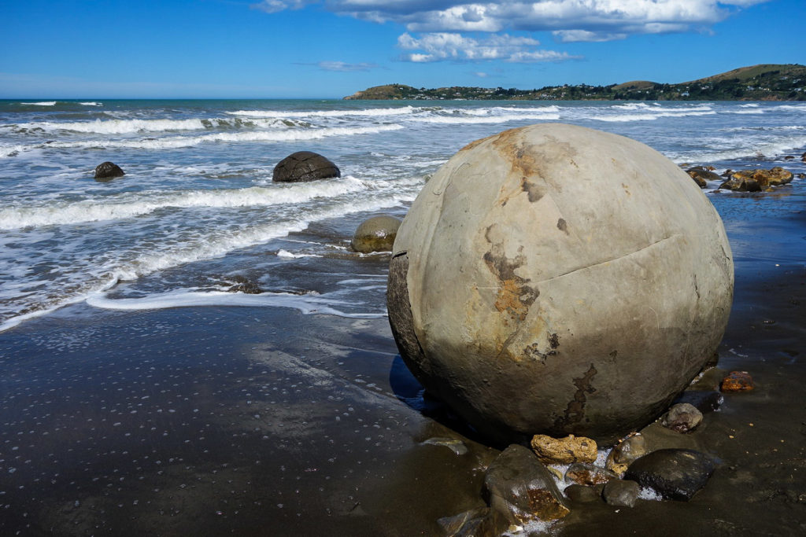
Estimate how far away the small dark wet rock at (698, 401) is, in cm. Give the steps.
Opposite edges: (676, 401), (723, 401)
Physical span ≈ 31.8 cm
Apparent span = 723 - 676 = 47 px
Focal length ≈ 620 px
Depth = focal length * physical span / apparent span = 620 * 31.8 / 47 = 419.5 cm
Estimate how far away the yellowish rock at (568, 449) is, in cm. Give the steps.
Opposite edges: (531, 448), (597, 448)
Physical span ≈ 37.5 cm
Apparent span = 597 - 531 = 66 px
Depth = focal length * physical span / apparent span = 620 * 37.5 / 66 = 352.3 cm
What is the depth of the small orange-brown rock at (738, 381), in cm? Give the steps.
Opposite edges: (719, 384), (753, 383)
Physical span ≈ 24.4 cm
Apparent span = sqrt((753 - 719)^2 + (384 - 383)^2) = 34 px
Depth = focal length * physical span / apparent span = 620 * 24.4 / 34 = 444.9 cm
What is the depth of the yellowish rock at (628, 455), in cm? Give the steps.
Opposite edges: (606, 469), (644, 436)
Physical span ≈ 28.3 cm
Apparent span = sqrt((644 - 606)^2 + (469 - 436)^2) = 50 px
Depth = focal length * physical span / apparent span = 620 * 28.3 / 50 = 350.9 cm
